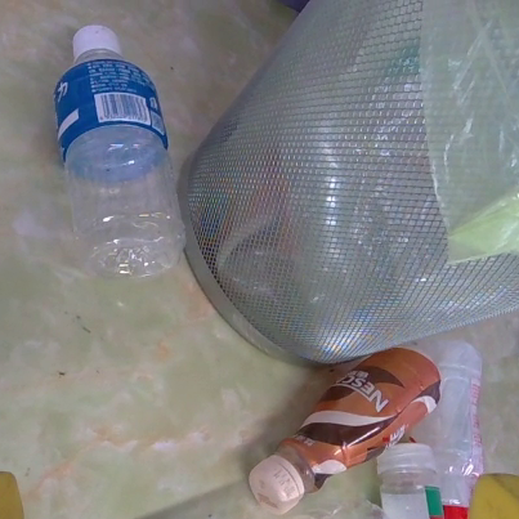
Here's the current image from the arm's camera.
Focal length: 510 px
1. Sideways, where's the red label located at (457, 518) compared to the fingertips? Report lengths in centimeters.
Right: 15.5 centimeters.
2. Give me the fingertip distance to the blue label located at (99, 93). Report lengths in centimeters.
About 25.3 centimeters.
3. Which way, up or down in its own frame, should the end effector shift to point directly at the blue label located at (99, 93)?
Up.
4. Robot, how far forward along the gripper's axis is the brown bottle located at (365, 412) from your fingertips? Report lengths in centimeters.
About 18.8 centimeters.
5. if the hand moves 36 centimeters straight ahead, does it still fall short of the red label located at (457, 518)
Nope.
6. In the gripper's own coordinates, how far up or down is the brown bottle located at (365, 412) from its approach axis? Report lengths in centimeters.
Down: 14.8 centimeters.
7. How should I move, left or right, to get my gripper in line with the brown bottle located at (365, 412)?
Right.
